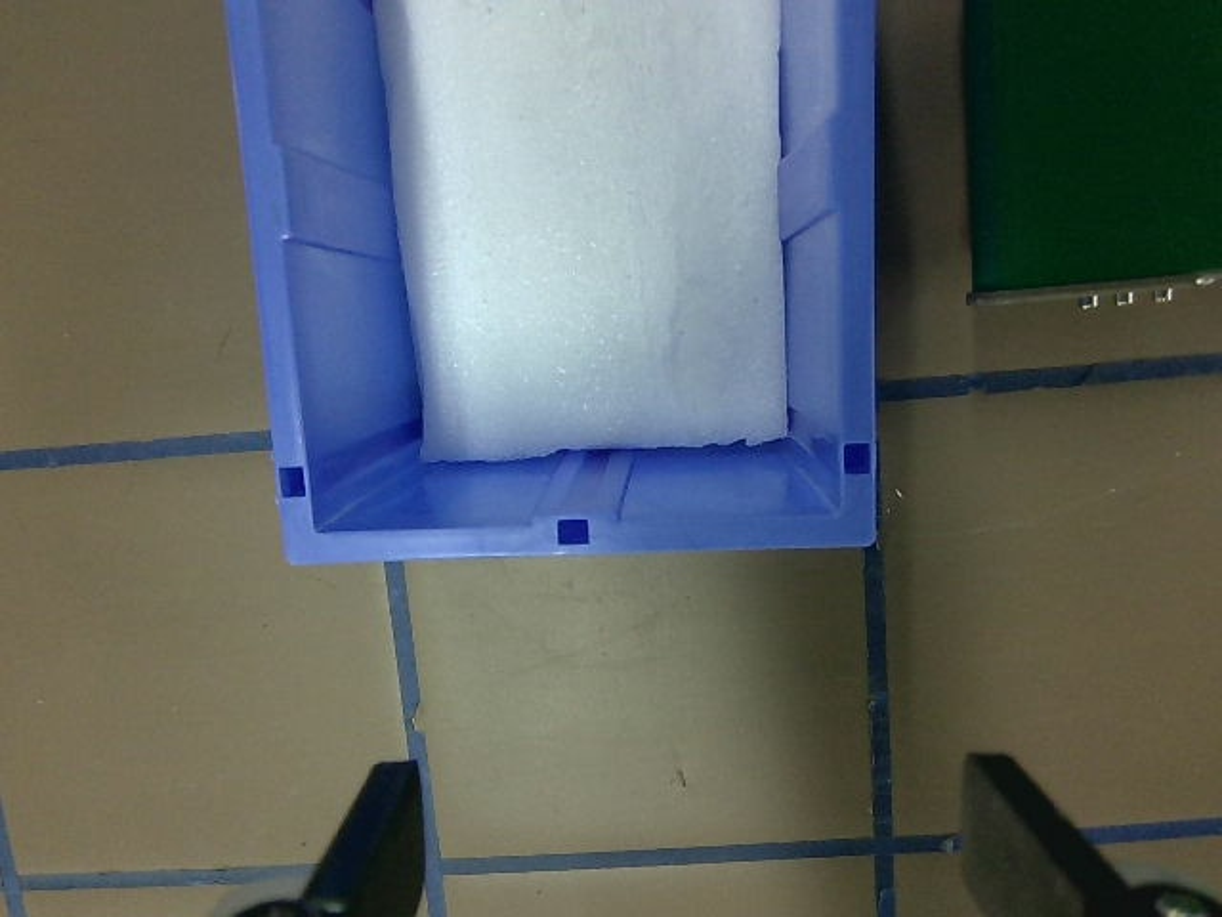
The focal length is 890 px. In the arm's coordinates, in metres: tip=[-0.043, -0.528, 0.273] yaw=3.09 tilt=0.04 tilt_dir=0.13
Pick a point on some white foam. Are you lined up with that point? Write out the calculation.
White foam: at (587, 144)
Spot straight below the gripper: (669, 509)
Offset right in the picture ≈ -0.034 m
Offset up in the picture ≈ 0.166 m
Picture right, in the arm's axes = (cos(yaw), sin(yaw)) = (cos(3.09), sin(3.09)) = (-0.999, 0.052)
Picture up, in the arm's axes = (-sin(yaw), cos(yaw)) = (-0.052, -0.999)
Move = offset right · picture right + offset up · picture up = -0.034 · (-0.999, 0.052) + 0.166 · (-0.052, -0.999) = (0.025, -0.168) m
Target = tip + move = (-0.043, -0.528) + (0.025, -0.168) = (-0.018, -0.696) m
Length of the move = √(0.025² + (-0.168)²) = 0.170 m
Lined up (within 0.02 m)? 0.170 ≥ 0.02, so no
